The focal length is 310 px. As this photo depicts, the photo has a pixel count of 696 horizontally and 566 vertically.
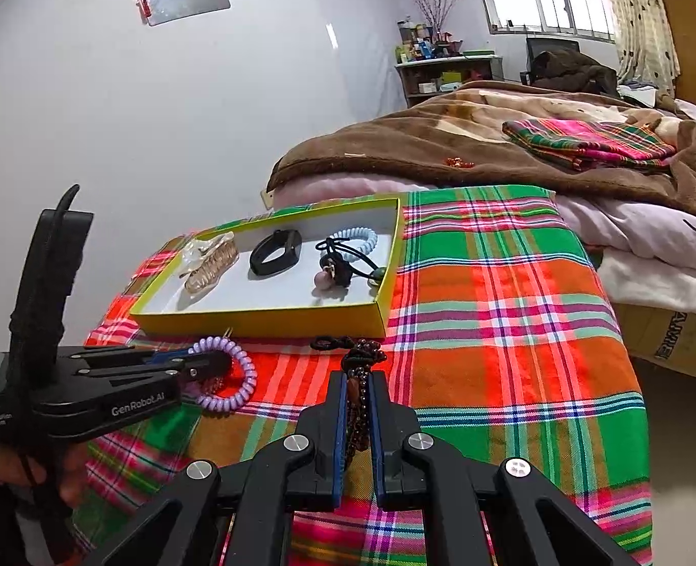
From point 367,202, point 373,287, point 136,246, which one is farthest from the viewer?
point 136,246

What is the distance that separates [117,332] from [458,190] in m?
0.455

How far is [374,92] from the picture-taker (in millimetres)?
1760

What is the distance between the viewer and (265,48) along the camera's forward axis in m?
1.084

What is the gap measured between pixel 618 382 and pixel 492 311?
0.329 feet

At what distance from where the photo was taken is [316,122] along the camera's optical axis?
144.2cm

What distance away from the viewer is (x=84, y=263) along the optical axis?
28.66 inches

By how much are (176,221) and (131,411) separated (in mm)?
1062

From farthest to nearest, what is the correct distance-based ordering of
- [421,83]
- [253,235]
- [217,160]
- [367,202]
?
[421,83]
[217,160]
[253,235]
[367,202]

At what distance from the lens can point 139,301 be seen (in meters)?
0.297

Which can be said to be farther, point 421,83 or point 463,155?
point 421,83

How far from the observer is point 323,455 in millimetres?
72

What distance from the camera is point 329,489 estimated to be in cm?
6.2

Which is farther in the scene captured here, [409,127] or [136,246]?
[136,246]

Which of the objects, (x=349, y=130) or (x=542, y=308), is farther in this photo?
(x=349, y=130)

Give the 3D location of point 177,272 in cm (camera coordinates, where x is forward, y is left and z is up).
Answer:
(35.6, 21.6, 1.6)

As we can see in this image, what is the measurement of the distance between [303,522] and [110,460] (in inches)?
7.31

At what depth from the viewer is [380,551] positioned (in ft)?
0.340

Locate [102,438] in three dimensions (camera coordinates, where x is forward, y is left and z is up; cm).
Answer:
(19.3, 22.6, -13.6)

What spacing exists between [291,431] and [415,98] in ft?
8.099

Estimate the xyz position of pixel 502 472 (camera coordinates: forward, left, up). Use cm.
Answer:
(5.9, -3.7, -4.5)

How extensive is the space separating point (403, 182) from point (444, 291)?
12.22 inches

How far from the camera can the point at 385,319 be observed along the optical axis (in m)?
0.210
